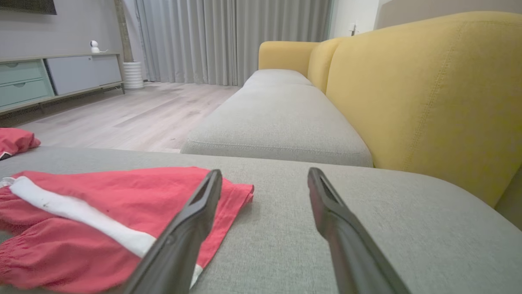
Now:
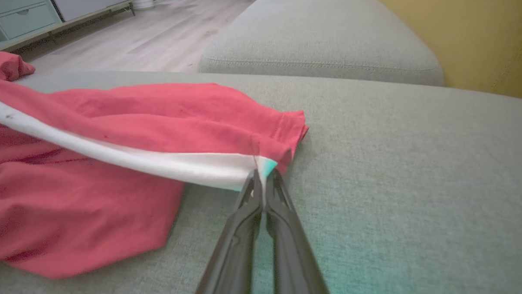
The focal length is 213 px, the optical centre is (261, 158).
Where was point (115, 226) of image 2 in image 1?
[131, 259]
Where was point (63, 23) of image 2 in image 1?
[55, 96]
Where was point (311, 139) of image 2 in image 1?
[262, 204]
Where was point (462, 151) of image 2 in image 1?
[359, 211]
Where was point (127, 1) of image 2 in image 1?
[119, 82]
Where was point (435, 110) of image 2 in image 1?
[348, 184]
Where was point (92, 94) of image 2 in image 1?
[115, 174]
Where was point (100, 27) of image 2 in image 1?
[90, 101]
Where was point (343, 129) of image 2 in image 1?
[284, 198]
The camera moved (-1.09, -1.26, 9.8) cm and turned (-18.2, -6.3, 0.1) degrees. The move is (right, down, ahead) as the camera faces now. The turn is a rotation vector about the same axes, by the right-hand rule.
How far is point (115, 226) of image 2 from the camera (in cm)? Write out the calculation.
Match in image 1: (131, 259)
Lens distortion: small
Without the rotation = (131, 259) rotated by (18.2, 6.3, -0.1) degrees = (171, 182)
Shift in x = 171 − 115 = 56 px
Pixels from centre = 171 − 261 = -90 px
Depth = (focal length × move right − pixels from centre × move ahead) ÷ shift = (213 × (-1.09) − (-90) × 9.8) ÷ 56 = (-232.17 − (-882)) ÷ 56 = 649.83 ÷ 56 = 11.6 cm
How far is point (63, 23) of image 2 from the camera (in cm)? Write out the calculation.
Match in image 1: (55, 96)
Lens distortion: too large to triangulate
Depth by eye ≈ 168.2 cm
